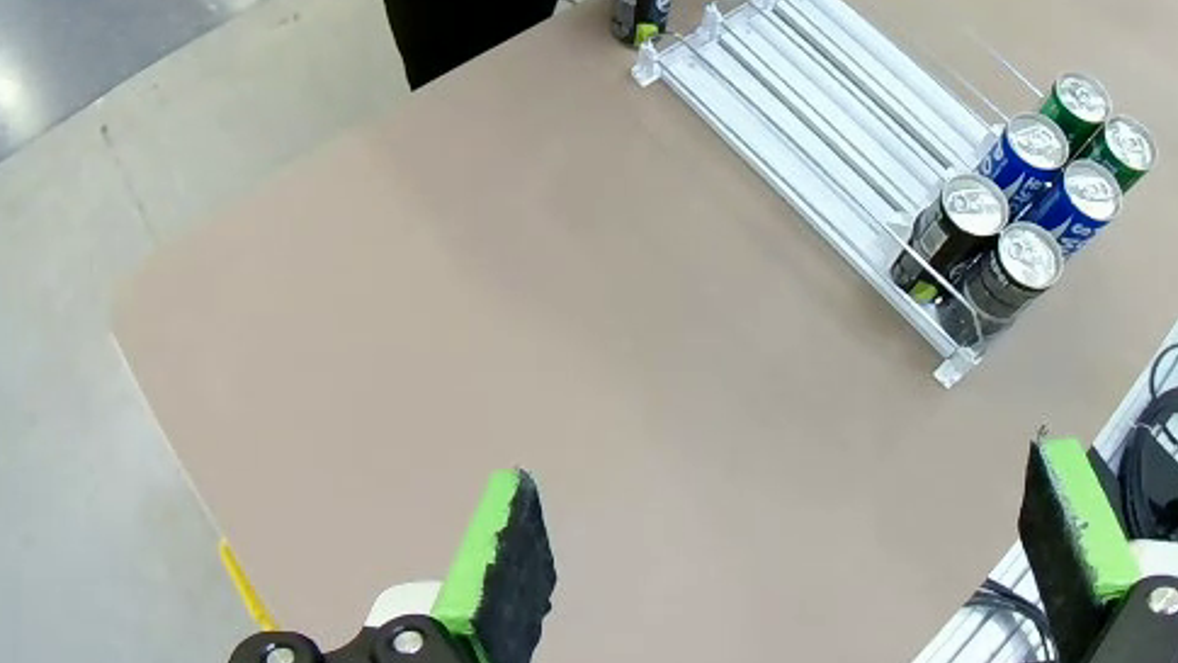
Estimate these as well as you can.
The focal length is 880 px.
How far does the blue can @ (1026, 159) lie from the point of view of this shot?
61.9 centimetres
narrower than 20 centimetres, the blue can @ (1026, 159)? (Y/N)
Y
